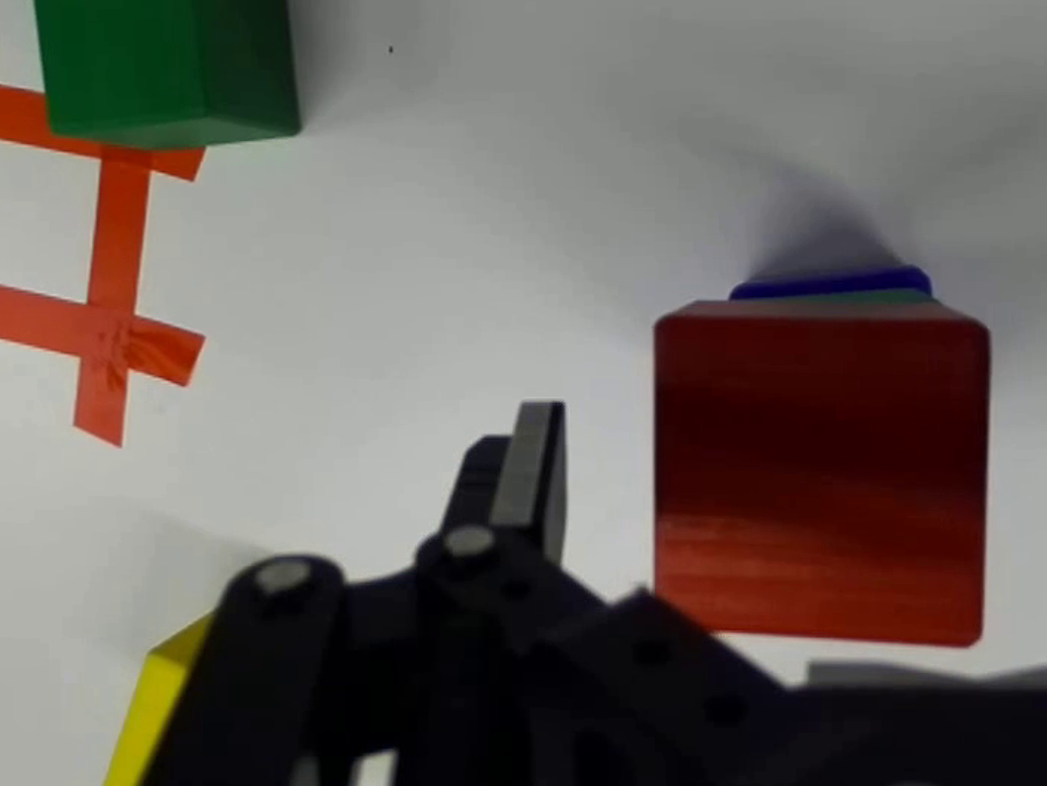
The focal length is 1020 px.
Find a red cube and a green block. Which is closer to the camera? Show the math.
Red cube: at (823, 395), depth ≈ 15.4 cm
Green block: at (162, 28), depth ≈ 27.1 cm
Compare the depths: 15.4 < 27.1
Answer: red cube
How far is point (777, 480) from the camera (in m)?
0.157
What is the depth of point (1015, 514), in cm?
29.6
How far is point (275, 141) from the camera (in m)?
0.322
